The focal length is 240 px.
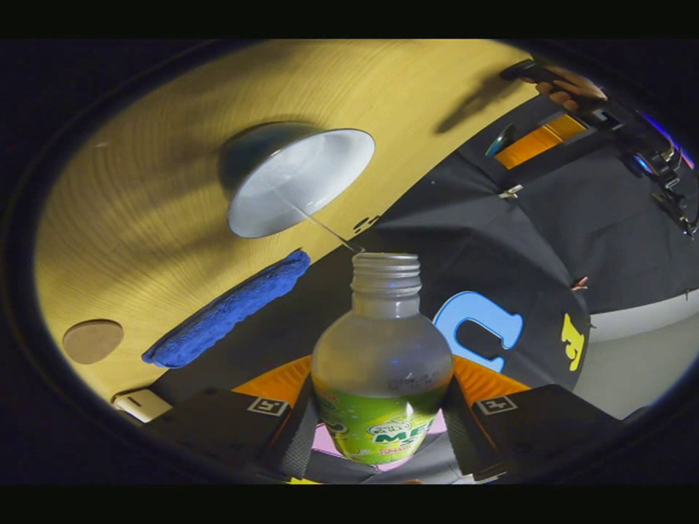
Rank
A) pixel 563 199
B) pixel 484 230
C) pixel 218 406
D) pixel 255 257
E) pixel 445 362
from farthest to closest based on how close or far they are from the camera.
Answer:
pixel 484 230 > pixel 563 199 > pixel 255 257 > pixel 445 362 > pixel 218 406

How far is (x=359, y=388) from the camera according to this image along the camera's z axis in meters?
0.076

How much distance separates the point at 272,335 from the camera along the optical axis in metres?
0.462

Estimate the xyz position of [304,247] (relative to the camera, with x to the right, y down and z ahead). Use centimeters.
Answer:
(-7.7, -2.9, 39.3)

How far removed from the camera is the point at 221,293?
0.913 ft

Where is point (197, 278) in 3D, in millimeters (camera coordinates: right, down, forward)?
(-150, 16, 193)

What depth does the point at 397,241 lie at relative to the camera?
628 mm

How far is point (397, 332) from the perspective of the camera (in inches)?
3.37

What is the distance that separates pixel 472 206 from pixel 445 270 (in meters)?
0.213

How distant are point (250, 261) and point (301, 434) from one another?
0.235 meters

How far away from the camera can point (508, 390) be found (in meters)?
0.067

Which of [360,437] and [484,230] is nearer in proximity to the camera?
[360,437]

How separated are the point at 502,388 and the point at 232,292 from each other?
322 mm

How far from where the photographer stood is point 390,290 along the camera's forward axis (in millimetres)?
89

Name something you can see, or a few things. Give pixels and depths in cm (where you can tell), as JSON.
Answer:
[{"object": "coaster", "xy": [92, 340]}, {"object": "cup", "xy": [298, 182]}, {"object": "cloth", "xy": [229, 309], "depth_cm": 29.3}, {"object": "bottle", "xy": [382, 371], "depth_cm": 7.7}]

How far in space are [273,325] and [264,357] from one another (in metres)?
0.083

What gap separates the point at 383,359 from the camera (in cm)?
7.9

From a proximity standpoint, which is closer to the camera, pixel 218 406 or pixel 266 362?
pixel 218 406
